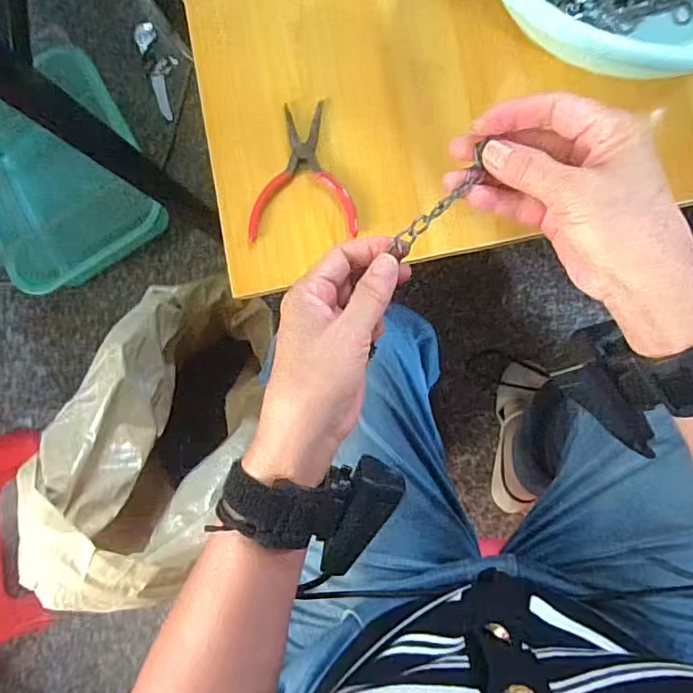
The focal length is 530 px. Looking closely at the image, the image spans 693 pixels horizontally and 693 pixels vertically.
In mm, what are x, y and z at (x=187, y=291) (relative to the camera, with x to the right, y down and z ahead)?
(-197, -68, 655)

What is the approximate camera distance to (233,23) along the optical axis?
1.444ft

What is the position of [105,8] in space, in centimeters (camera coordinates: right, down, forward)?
(-46.5, -65.2, 101.6)

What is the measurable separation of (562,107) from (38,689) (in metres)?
1.21

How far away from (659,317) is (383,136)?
258 mm

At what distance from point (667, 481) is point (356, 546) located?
245mm

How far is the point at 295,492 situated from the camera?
0.915ft

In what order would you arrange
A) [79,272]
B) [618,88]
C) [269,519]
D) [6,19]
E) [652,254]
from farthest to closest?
[79,272], [6,19], [618,88], [269,519], [652,254]

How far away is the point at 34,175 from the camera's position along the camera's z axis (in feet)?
3.37

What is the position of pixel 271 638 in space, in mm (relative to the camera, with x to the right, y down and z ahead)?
(-44, 171, 311)

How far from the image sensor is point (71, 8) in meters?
1.02

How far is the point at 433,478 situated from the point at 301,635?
0.568 feet

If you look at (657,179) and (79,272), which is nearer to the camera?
(657,179)

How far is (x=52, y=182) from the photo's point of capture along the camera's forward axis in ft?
3.44

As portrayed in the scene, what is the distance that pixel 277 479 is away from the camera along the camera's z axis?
279mm

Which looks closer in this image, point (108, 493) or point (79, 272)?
point (108, 493)

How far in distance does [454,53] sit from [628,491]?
1.225 feet

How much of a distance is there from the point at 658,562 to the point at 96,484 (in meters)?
0.47

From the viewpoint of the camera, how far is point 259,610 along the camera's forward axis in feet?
0.98

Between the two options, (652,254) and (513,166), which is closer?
(652,254)

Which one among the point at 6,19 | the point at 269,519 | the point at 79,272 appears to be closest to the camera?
the point at 269,519

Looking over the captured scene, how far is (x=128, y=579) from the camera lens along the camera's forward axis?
0.40m

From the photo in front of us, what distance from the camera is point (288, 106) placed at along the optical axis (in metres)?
0.43
